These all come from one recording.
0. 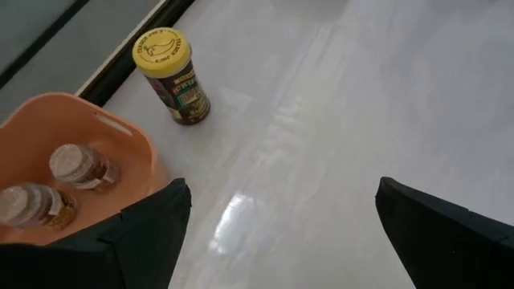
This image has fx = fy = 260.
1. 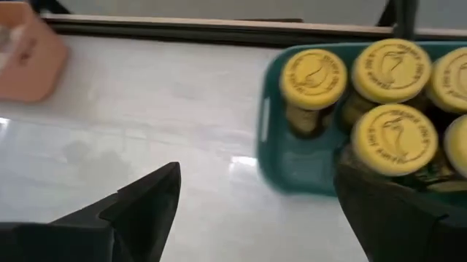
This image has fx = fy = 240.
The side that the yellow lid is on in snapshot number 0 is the left.
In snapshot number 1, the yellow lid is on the right.
